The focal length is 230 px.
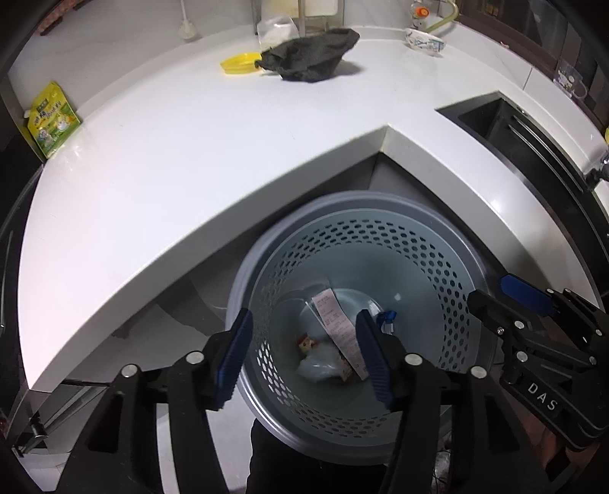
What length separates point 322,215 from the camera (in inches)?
9.09

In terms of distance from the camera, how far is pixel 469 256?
0.198 m

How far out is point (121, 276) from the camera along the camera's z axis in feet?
0.414

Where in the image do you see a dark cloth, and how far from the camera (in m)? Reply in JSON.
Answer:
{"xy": [311, 57], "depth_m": 0.200}

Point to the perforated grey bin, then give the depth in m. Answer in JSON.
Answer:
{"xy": [437, 266], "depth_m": 0.251}

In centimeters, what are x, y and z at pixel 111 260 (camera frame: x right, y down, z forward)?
(-14.5, 0.4, 13.1)

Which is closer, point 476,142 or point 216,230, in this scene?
point 216,230

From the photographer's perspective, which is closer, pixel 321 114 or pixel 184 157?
pixel 184 157

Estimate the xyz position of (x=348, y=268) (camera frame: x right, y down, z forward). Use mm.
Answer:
(70, 22, 368)

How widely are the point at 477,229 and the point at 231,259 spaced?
0.774 ft

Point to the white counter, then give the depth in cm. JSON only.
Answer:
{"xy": [191, 159], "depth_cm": 17.1}

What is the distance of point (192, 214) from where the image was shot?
0.146 metres

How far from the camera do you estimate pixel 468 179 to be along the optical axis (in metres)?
0.160

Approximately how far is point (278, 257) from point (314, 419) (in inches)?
6.85

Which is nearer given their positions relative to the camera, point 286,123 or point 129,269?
point 129,269

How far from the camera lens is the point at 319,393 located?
12.16 inches

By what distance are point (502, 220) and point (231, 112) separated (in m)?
0.277

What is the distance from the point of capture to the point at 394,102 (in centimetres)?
21.3

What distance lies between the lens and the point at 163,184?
0.525ft

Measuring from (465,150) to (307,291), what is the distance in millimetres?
314
